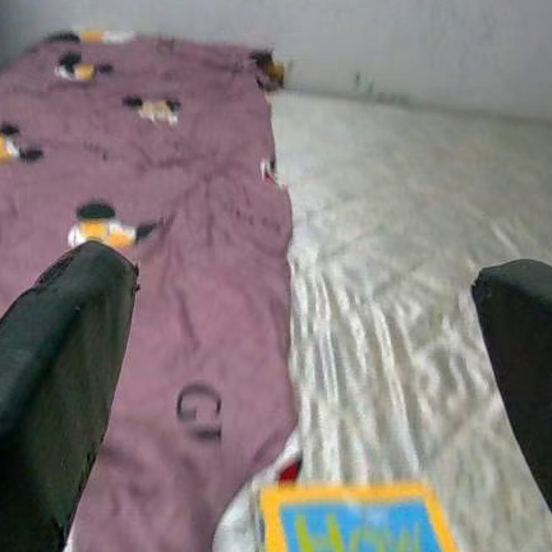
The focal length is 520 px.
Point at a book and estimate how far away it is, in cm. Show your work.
Pixel: (360, 527)
Edge pixels: (263, 521), (449, 521)
Apparent size = 449 - 263 = 186 px
Physical size ≈ 16.5 cm
Depth = focal length * physical size / apparent size = 520 * 16.5 / 186 = 46.1 cm
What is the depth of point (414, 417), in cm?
55.1
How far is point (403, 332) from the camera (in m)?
0.66
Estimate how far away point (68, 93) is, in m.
1.09
